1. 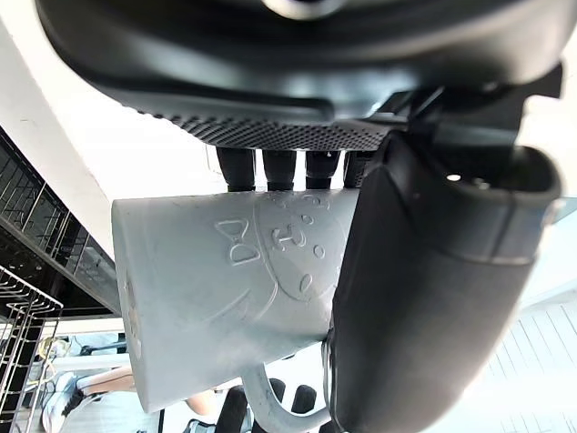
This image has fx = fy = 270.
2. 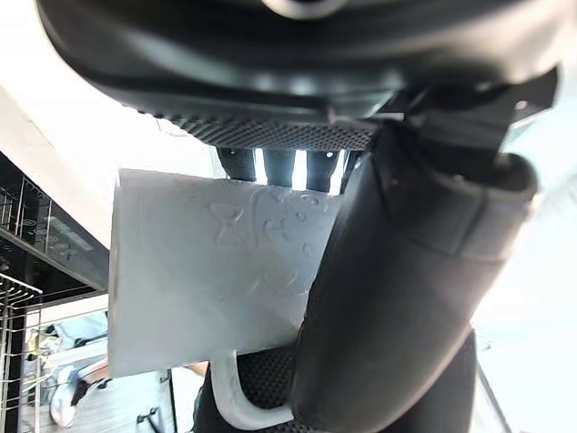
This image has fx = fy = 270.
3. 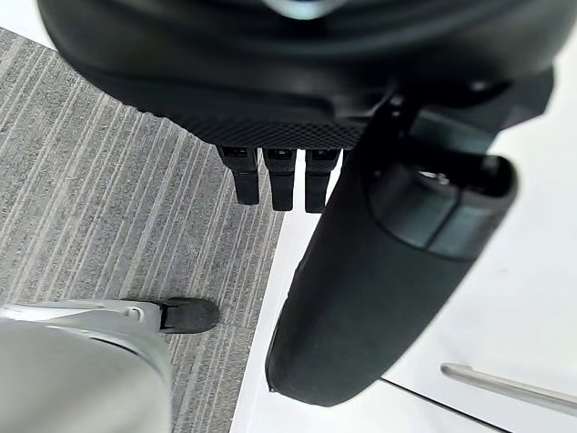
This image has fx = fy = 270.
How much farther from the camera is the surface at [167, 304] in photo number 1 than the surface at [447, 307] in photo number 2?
2.9 centimeters
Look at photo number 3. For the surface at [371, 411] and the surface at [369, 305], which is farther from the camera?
the surface at [371, 411]
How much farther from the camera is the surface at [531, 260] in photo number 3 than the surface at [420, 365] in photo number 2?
13.1 centimeters
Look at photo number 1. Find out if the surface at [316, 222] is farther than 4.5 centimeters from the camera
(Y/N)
Y
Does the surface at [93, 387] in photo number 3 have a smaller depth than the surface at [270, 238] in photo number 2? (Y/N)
N
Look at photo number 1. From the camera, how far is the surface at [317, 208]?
around 11.6 centimeters
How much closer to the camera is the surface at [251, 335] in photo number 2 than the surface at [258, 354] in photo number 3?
50.5 centimeters
